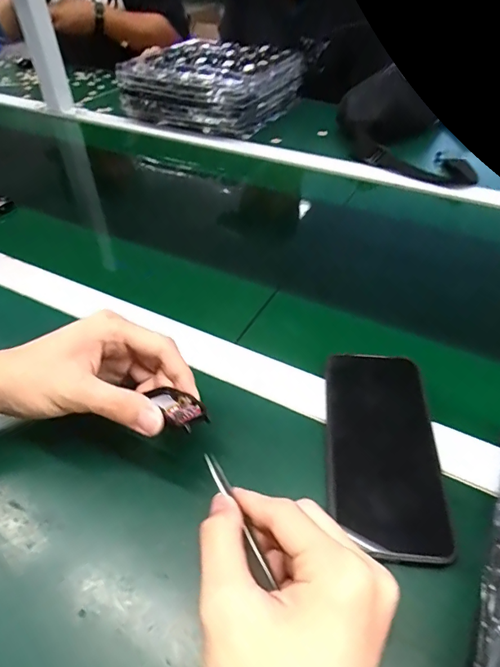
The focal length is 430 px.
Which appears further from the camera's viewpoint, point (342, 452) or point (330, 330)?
point (330, 330)

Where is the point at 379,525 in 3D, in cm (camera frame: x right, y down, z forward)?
(8.3, 12.3, 27.5)

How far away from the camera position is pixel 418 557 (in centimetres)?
26.2

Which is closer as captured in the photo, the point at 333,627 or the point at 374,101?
the point at 333,627

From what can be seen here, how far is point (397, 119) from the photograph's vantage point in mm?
690

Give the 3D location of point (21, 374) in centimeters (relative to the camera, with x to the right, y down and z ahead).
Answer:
(-15.3, 2.8, 28.7)

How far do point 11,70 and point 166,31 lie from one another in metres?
0.414

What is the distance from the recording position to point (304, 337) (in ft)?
1.431

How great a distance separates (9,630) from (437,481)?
281 millimetres

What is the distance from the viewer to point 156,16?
1.072 meters

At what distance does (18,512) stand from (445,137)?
0.816m

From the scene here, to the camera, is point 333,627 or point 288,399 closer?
point 333,627

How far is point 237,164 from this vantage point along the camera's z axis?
0.778m

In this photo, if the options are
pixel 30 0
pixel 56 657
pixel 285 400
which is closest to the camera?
pixel 56 657

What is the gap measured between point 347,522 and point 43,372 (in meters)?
0.222

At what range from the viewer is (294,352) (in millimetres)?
433

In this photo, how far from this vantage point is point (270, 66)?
0.759 m

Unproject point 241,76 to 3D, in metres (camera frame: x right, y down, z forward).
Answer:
(-0.014, -0.446, 0.742)

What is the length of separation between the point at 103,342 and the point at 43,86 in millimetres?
769

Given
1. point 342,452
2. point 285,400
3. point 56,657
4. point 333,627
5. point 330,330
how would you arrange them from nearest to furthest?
point 333,627
point 56,657
point 342,452
point 285,400
point 330,330

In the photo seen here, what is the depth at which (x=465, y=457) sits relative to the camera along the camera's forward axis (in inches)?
12.04

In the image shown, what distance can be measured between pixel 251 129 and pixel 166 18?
61.9 cm

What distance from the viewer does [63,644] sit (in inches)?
9.48
